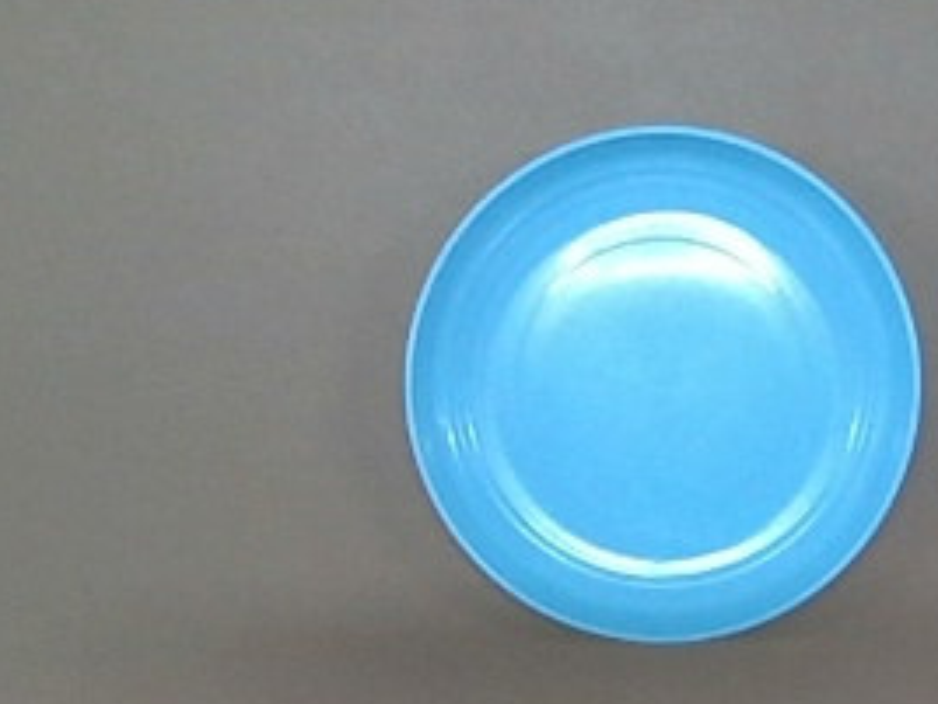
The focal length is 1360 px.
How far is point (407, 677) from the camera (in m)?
0.559
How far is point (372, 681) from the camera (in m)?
0.560
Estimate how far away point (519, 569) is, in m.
0.535
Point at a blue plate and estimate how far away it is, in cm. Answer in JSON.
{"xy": [663, 337], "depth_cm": 53.8}
